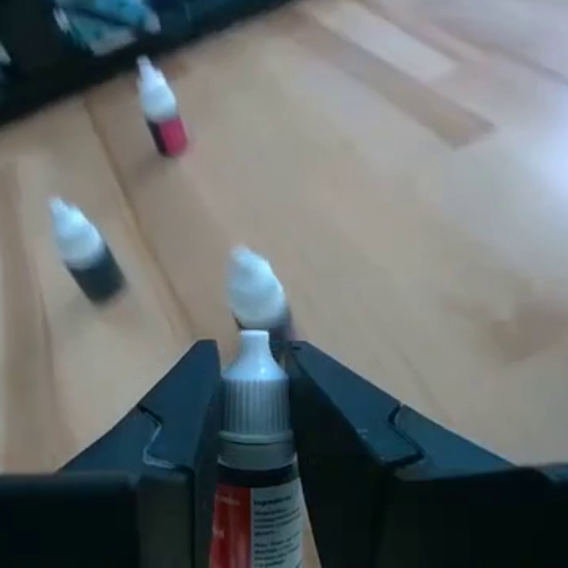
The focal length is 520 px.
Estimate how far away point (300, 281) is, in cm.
20.3
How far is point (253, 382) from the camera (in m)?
0.097
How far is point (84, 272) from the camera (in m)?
0.208
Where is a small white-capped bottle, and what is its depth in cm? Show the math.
Position in the image: (84, 251)
Endpoints: (50, 198), (111, 295)
Span in the image = √((111 - 50)² + (295 - 198)²) = 115 px
Real span ≈ 4.8 cm
Depth = focal length × real span / span in the image = 520 × 4.8 / 115 = 21.7 cm
